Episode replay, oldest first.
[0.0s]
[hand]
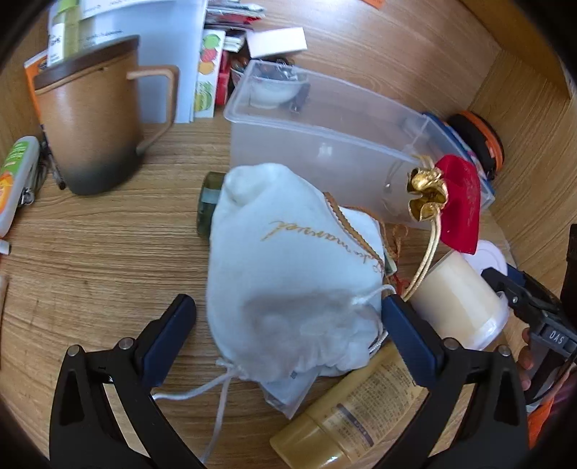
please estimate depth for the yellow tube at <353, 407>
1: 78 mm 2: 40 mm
1
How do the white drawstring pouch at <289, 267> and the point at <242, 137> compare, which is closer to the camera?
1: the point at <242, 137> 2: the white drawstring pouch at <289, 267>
2
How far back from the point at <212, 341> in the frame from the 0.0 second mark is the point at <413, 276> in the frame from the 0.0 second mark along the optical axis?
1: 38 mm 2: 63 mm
2
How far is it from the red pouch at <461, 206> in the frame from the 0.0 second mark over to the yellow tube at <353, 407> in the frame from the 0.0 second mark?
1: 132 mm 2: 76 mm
1
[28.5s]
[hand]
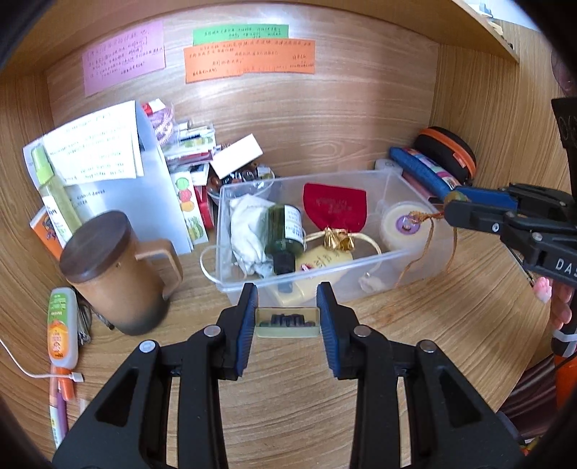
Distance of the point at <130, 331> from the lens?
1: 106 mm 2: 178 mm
2
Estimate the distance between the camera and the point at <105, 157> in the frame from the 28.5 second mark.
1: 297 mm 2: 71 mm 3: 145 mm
3
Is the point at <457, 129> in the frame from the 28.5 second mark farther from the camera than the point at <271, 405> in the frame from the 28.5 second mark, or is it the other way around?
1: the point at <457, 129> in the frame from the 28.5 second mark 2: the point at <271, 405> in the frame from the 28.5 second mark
1
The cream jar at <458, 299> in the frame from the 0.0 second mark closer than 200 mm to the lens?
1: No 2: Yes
2
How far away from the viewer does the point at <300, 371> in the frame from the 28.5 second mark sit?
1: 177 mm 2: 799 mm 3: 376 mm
1
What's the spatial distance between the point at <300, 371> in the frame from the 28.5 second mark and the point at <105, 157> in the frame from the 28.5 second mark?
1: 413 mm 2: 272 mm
2
